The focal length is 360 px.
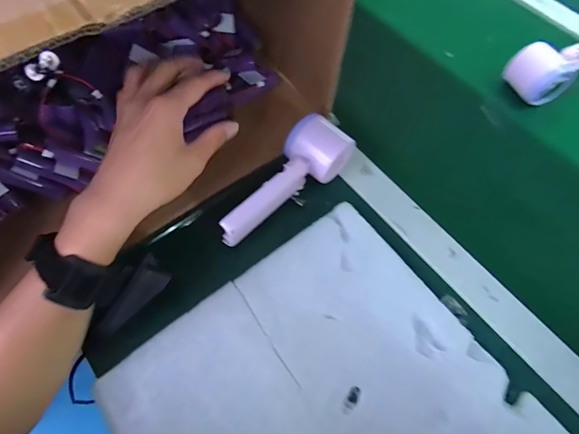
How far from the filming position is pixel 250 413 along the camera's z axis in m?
0.28

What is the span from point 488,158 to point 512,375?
13.14 inches

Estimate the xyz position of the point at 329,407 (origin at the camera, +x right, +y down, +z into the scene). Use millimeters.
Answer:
(32, 153, 290)

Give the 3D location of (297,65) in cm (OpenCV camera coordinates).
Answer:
(0.9, -17.7, 41.3)

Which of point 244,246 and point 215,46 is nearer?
point 244,246

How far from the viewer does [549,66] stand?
0.42 m

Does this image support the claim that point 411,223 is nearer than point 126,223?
No

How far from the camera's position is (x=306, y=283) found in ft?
1.09

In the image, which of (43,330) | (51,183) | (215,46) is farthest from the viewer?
(215,46)

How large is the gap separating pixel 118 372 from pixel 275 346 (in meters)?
0.13

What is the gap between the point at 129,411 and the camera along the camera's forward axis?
0.942ft

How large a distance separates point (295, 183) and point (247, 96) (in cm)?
13.1

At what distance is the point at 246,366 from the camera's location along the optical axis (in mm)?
299

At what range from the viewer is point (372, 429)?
28.8cm

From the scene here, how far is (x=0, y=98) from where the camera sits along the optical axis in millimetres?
317

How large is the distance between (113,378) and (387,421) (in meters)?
0.23

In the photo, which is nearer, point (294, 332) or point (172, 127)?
point (172, 127)

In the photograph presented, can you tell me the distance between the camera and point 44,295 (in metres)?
0.25

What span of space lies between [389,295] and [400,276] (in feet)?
0.07

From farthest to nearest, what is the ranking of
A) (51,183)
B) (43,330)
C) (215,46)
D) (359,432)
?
(215,46) > (51,183) > (359,432) > (43,330)

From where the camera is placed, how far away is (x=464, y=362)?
12.10 inches

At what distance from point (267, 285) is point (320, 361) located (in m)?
0.08

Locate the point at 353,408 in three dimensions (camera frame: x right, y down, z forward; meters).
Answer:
(0.051, 0.155, 0.293)
